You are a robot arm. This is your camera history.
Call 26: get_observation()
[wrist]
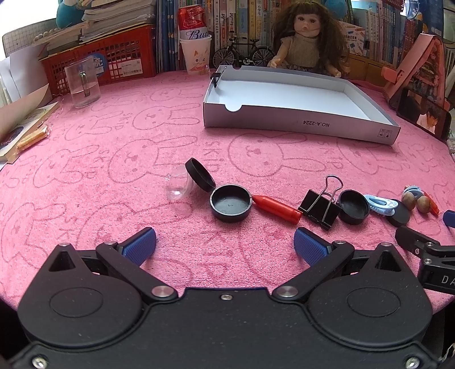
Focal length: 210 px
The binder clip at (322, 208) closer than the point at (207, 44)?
yes
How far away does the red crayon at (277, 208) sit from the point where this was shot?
16.3 cm
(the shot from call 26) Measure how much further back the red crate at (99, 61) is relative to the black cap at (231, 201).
27.0 cm
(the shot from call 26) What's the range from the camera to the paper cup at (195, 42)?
40.6 cm
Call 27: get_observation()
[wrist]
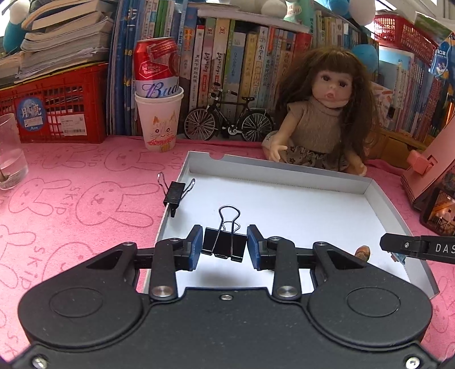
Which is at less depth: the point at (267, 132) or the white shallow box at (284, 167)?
the white shallow box at (284, 167)
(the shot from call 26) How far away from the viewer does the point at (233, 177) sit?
20.5 cm
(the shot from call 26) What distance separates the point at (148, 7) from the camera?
35.9 cm
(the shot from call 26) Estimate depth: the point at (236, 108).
25.2 cm
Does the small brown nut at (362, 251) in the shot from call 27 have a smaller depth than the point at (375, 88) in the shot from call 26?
yes
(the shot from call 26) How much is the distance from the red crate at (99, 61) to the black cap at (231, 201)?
56.3 cm
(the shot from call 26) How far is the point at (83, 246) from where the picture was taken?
14.1 cm
